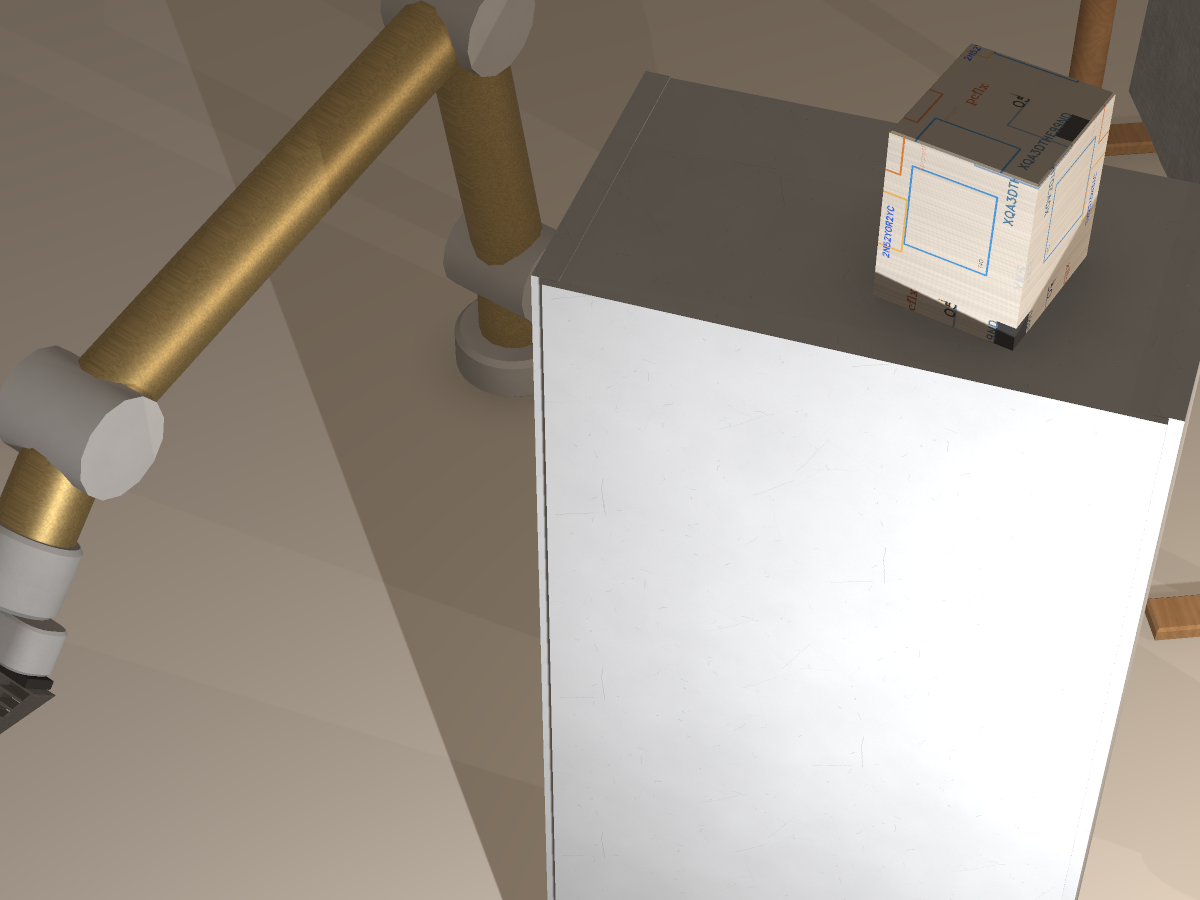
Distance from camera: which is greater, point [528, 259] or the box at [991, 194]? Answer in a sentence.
My answer is point [528, 259].
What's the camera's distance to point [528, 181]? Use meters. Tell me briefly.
Depth: 1.68 m.
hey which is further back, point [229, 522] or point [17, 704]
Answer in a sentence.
Point [229, 522] is further.
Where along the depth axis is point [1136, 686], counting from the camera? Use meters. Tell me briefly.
Approximately 1.60 m.
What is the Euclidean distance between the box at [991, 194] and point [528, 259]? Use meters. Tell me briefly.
About 0.80 m.
